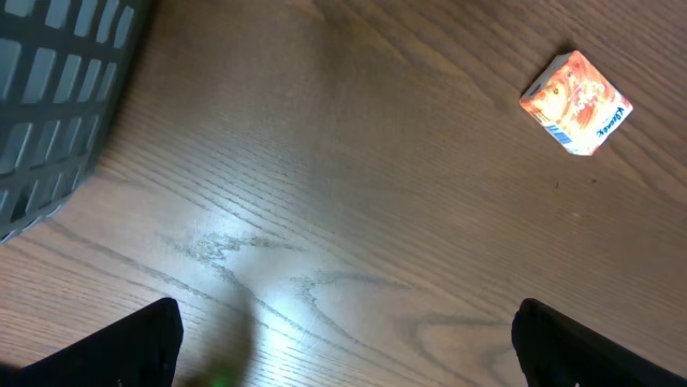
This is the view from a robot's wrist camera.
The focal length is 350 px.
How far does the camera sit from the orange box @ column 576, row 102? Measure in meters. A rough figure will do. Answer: 0.28 meters
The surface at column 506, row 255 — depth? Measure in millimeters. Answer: 336 millimeters
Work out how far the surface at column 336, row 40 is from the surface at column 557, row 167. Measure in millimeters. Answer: 231 millimeters
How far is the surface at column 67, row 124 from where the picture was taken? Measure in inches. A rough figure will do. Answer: 8 inches
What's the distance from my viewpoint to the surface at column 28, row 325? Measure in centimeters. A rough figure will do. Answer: 30 centimeters
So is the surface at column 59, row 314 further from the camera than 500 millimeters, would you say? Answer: nope
